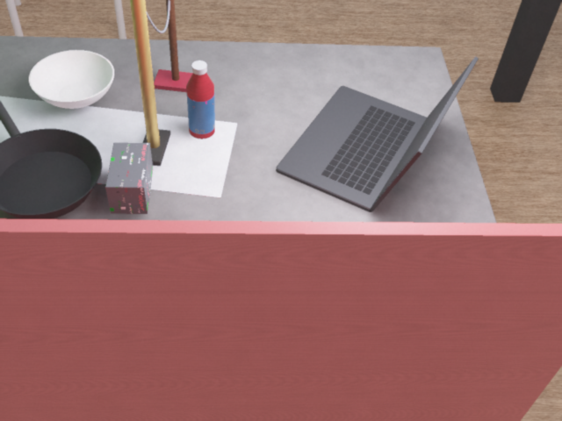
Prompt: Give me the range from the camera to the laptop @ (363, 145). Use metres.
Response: In camera coordinates, the laptop @ (363, 145) has a depth of 1.50 m.

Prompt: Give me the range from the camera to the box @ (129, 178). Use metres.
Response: In camera coordinates, the box @ (129, 178) has a depth of 1.30 m.

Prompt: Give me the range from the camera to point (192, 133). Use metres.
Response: In camera coordinates, point (192, 133) has a depth of 1.50 m.

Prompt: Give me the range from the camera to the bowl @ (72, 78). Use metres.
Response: In camera coordinates, the bowl @ (72, 78) has a depth of 1.60 m.

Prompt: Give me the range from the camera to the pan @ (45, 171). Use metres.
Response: In camera coordinates, the pan @ (45, 171) has a depth of 1.40 m.

